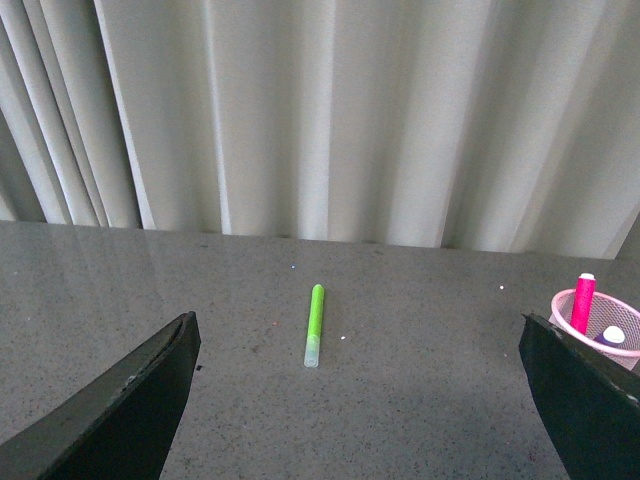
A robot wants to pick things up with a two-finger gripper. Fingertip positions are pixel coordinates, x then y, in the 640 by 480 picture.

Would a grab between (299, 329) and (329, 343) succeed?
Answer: Yes

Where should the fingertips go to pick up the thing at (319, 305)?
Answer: [[300, 323], [330, 325]]

